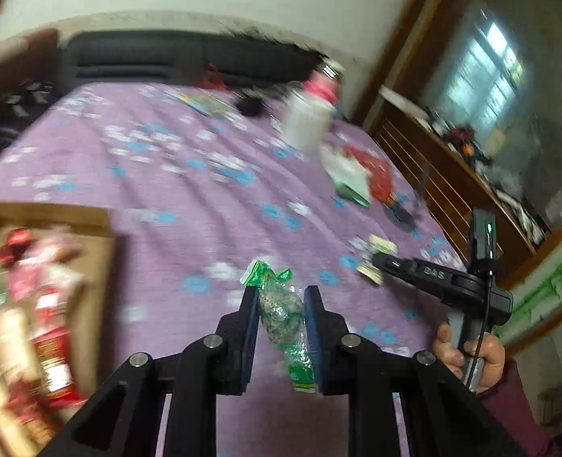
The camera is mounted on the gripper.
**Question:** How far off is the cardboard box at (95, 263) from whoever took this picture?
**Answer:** Somewhere near 19.5 cm.

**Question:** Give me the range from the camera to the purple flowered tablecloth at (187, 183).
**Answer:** 31.0 cm, roughly.

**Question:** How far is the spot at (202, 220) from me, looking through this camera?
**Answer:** Roughly 28.1 cm.

